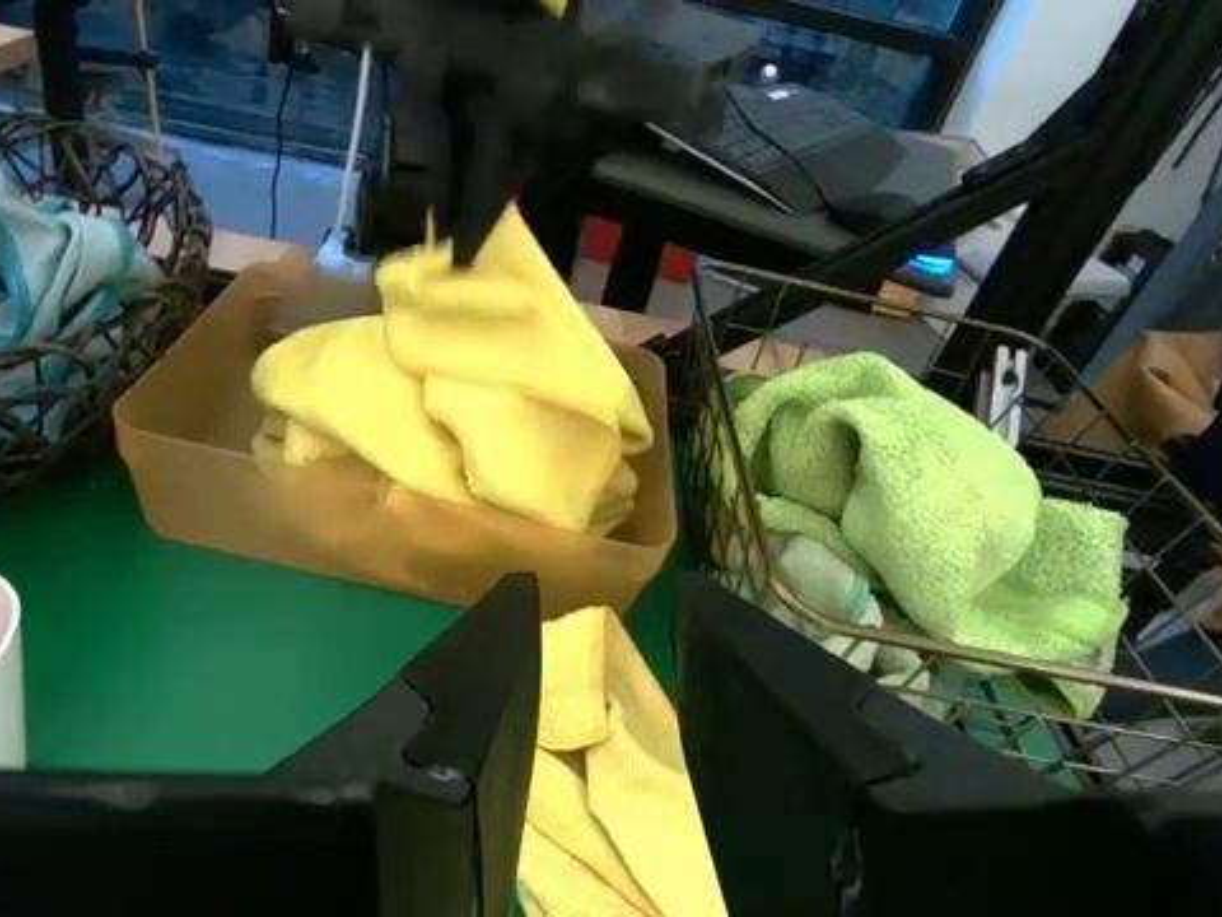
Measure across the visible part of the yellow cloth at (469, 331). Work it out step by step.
Real size ≈ 11.9 cm
Endpoints: (430, 496), (495, 228)
Size in pixels = √((495 − 430)² + (496 − 228)²) = 276 px
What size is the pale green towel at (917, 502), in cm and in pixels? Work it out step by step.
Real size ≈ 19.2 cm
Endpoints: (732, 380), (1116, 634)
Size in pixels = √((1116 − 732)² + (634 − 380)²) = 460 px
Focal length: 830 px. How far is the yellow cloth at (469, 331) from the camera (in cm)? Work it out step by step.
Distance from the camera = focal length × real size / size in pixels = 830 × 11.9 / 276 = 35.8 cm
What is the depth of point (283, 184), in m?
2.712
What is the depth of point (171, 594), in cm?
36.7
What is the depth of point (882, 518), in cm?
31.6
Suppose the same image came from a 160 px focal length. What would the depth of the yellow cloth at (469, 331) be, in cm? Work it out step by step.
Distance from the camera = focal length × real size / size in pixels = 160 × 11.9 / 276 = 6.9 cm
